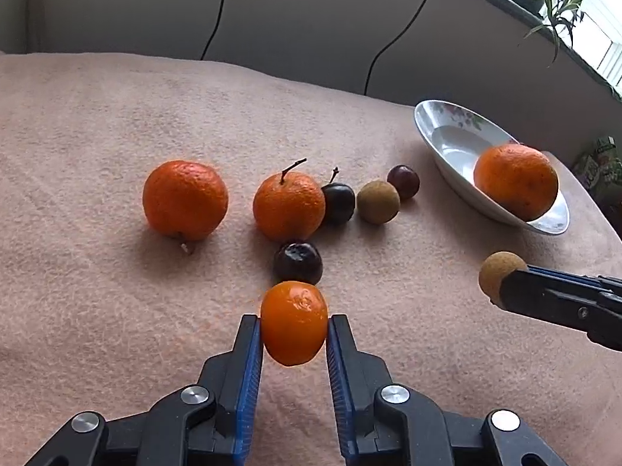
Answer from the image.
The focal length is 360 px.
Question: the small orange fruit located at x=293, y=313 how wide
Answer: About 21 mm.

Question: i need the depth for the large orange located at x=516, y=177
Answer: About 226 mm.

Question: The pink blanket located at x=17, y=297 is how far from the camera?
Answer: About 121 mm.

Question: Compare the small brown round fruit located at x=379, y=200 with the small orange fruit located at x=293, y=313: which one is closer to the camera?
Answer: The small orange fruit.

